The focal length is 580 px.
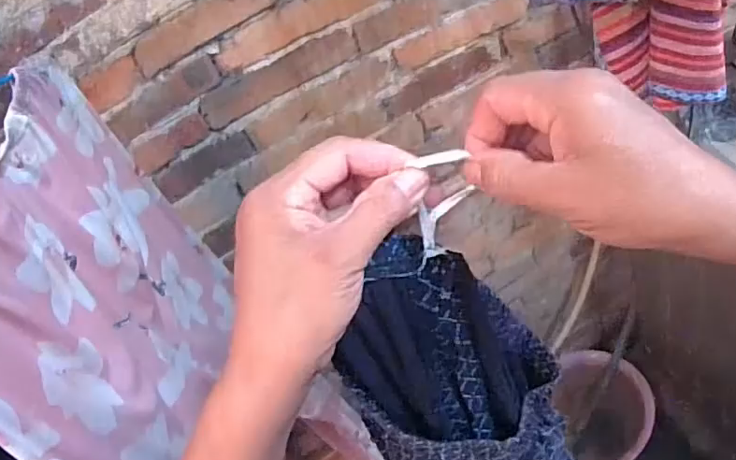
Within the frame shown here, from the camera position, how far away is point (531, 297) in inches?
51.68

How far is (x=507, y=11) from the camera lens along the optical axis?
883 millimetres

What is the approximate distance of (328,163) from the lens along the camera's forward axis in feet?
0.854

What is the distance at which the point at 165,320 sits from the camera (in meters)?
0.647

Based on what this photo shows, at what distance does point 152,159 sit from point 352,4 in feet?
1.182

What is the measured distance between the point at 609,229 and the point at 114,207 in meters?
0.551

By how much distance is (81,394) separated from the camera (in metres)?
0.438

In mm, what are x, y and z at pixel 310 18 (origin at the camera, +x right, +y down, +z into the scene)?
(-92, -295, 777)

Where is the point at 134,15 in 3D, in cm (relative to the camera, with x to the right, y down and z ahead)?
(-32.3, -27.4, 68.3)

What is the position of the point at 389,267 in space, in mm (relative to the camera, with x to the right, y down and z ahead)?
(11, 18, 286)

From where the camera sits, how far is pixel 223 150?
0.847m

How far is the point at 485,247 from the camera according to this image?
1.157 m

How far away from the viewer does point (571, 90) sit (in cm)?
21.7

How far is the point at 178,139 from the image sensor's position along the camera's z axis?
31.45 inches
